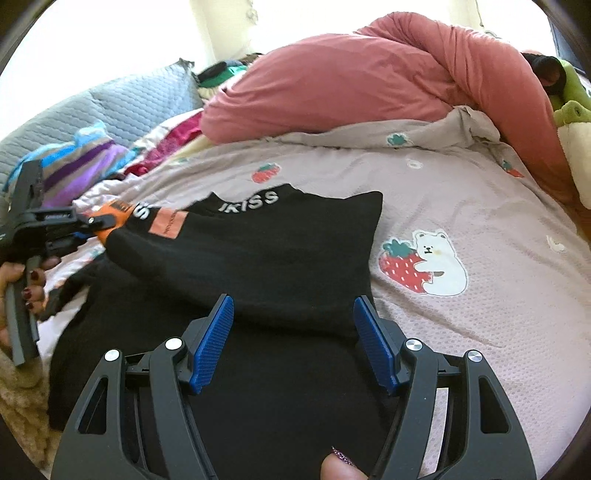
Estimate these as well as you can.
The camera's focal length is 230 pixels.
<question>need distance the spot at column 477, row 336 to the black sweatshirt @ column 259, row 259
1) 21.9 cm
2) 38.5 cm</question>
<answer>1) 21.9 cm</answer>
<question>How far away from the viewer does the black sweatshirt @ column 259, row 259 sit?
1) 23.2 cm
2) 48.7 cm</question>
<answer>1) 23.2 cm</answer>
<question>Depth ordering question: the spot at column 239, row 408 in front of the strawberry-print bedsheet @ column 480, row 207 relative to the camera?
1) Yes
2) No</question>
<answer>1) Yes</answer>
<question>Which one is farther, camera-wise: the spot at column 416, row 400 or the pink duvet @ column 369, row 85?
1) the spot at column 416, row 400
2) the pink duvet @ column 369, row 85</question>
<answer>2) the pink duvet @ column 369, row 85</answer>
<question>What's the distance from my viewpoint to the spot at column 477, row 336?
1) 58.0 cm
2) 26.8 cm
3) 5.7 cm
4) 12.4 cm</question>
<answer>4) 12.4 cm</answer>
<question>What's the distance to the spot at column 244, row 52 from the camera position?
1) 104.8 cm
2) 345.6 cm
3) 627.6 cm
4) 190.4 cm</question>
<answer>4) 190.4 cm</answer>
<question>What distance is the spot at column 255, row 199 from the camera at?
1) 46.7 cm
2) 21.8 cm
3) 31.9 cm</question>
<answer>3) 31.9 cm</answer>
<question>Which is closest to the camera between the spot at column 210, row 58 and the spot at column 345, row 355?
1) the spot at column 210, row 58
2) the spot at column 345, row 355</question>
<answer>2) the spot at column 345, row 355</answer>
